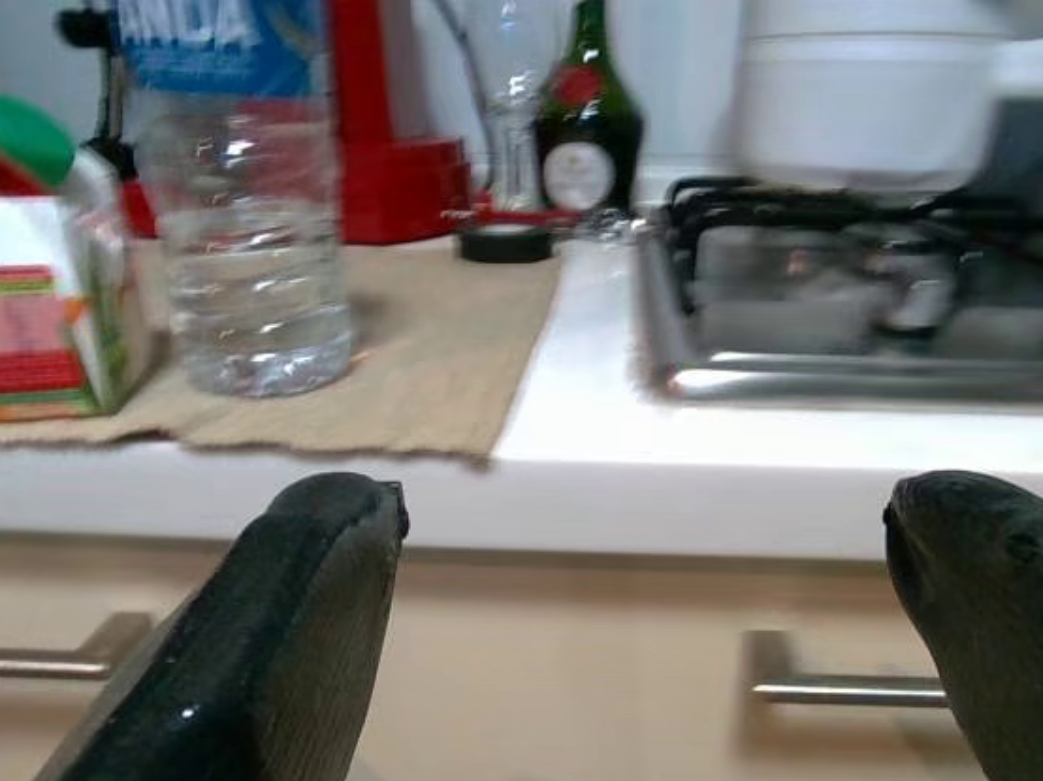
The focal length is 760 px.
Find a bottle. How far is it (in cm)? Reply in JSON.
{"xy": [243, 224], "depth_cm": 25.6}
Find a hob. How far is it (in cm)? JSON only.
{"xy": [891, 313], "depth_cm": 30.3}
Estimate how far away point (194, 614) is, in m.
0.065
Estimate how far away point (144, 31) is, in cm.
22.3
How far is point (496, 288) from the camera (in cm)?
44.4
